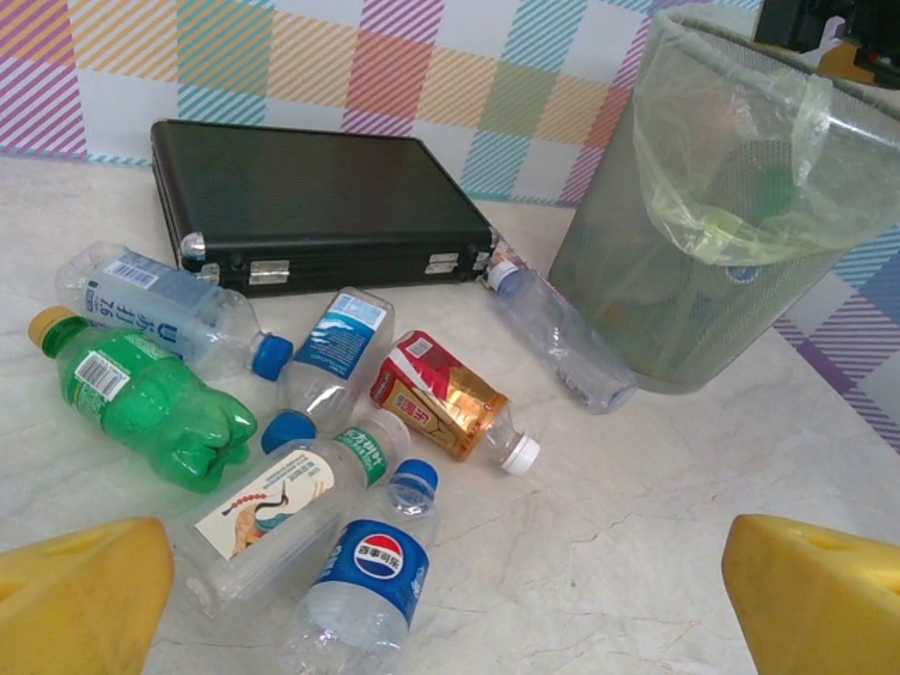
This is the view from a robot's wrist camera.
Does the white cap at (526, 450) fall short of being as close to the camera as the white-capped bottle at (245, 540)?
yes
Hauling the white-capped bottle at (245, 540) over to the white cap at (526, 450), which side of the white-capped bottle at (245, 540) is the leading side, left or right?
right
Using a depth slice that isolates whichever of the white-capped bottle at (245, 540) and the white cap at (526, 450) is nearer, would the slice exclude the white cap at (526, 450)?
yes
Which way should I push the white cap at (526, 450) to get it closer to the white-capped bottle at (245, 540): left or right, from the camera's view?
left
